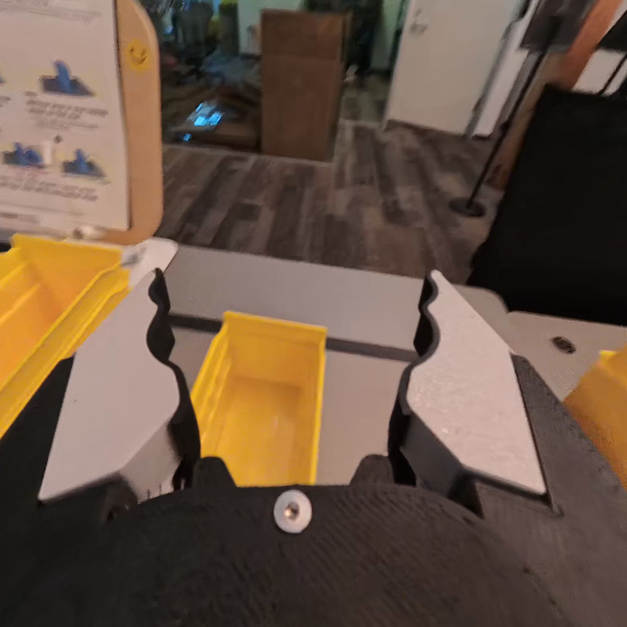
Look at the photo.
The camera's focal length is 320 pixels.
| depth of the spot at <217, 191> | 210 centimetres |
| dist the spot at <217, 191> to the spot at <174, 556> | 233 centimetres |
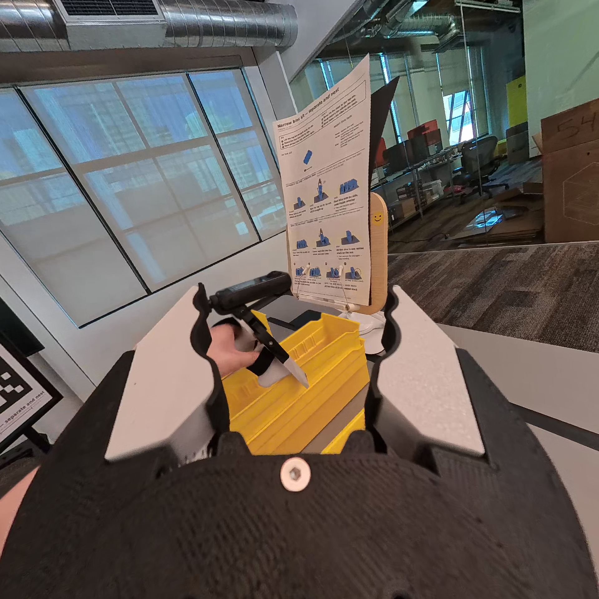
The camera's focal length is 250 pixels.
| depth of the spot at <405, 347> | 9 centimetres |
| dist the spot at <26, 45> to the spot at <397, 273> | 342 centimetres |
